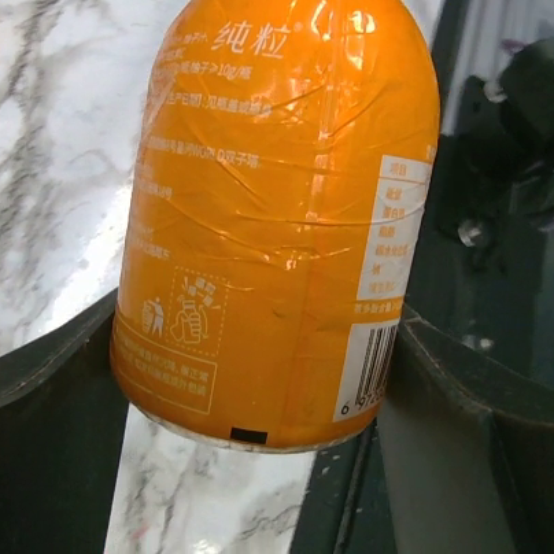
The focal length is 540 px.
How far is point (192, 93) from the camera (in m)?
0.09
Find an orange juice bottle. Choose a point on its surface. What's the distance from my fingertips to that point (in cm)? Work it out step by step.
Where the fingertips would meet: pixel (253, 299), depth: about 14.9 cm
Orange juice bottle: pixel (290, 143), depth: about 8.8 cm
Forward = object depth - fingertip depth = 8.8 - 14.9 = -6.1 cm
Right of the fingertips: about 0.9 cm
Down from the fingertips: about -3.3 cm
Total distance = sqrt(forward^2 + right^2 + down^2) = sqrt((-6.1)^2 + 0.9^2 + (-3.3)^2) = 7.0 cm
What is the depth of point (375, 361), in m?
0.10
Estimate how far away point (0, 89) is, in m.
0.39
